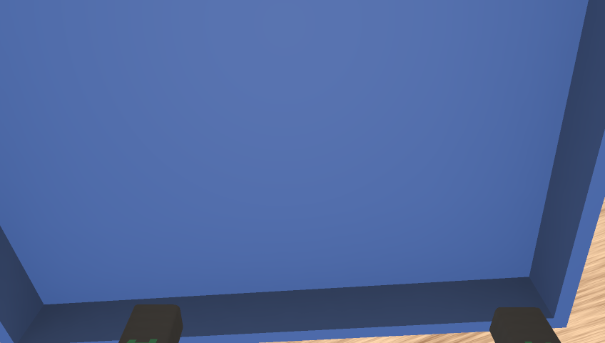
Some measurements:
<question>Please give the horizontal and the vertical move that line up the jaws with the tray @ [296, 164]. In m, please. Tell me briefly.</question>
<answer>The offset is 0.011 m to the left and 0.017 m up.</answer>
<question>Does the ray from the fingers go within 0.04 m of the spot at pixel [187, 321]?</question>
<answer>no</answer>
<question>How far are you from the spot at pixel [163, 211]? Measure from the fingertips. In m, please. Tell me briefly.</question>
<answer>Distance is 0.078 m.</answer>
<question>Find the offset of the spot at pixel [155, 93] from the fingertip point, expressed in the gripper frame. In m, please. Tell me briefly.</question>
<answer>0.054 m to the left, 0.041 m up and 0.051 m forward in the hand's frame.</answer>
<question>How far does the hand have to reach forward to get level with the tray @ [296, 164]? In m, please. Tell me briefly.</question>
<answer>Roughly 0.050 m.</answer>
